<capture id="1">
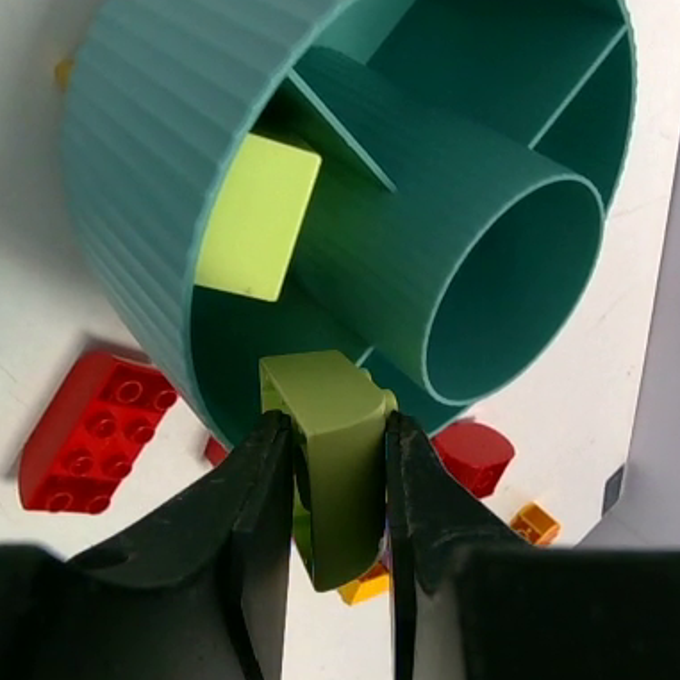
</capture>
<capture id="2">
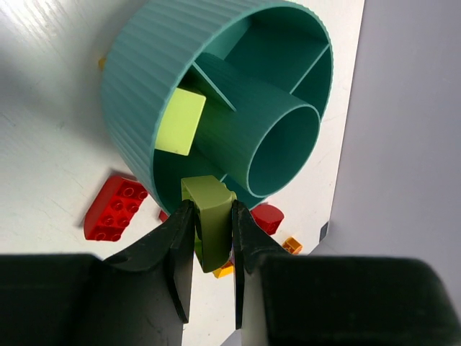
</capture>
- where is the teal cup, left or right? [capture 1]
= left
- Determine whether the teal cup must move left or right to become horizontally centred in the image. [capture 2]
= right
